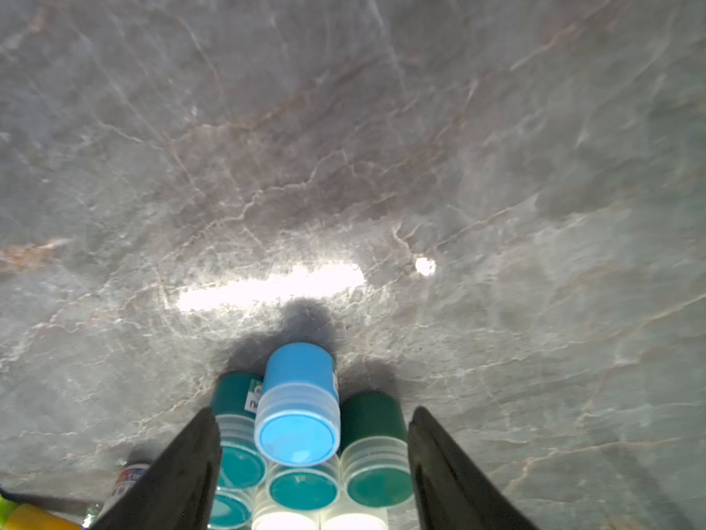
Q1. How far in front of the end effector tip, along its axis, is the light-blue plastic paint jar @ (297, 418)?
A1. The forward distance from the fingertips along the tool axis to the light-blue plastic paint jar @ (297, 418) is 1.2 cm.

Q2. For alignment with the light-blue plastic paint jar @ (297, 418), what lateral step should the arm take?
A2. The lateral move that lines the hand up with the light-blue plastic paint jar @ (297, 418) is 0.5 cm left.

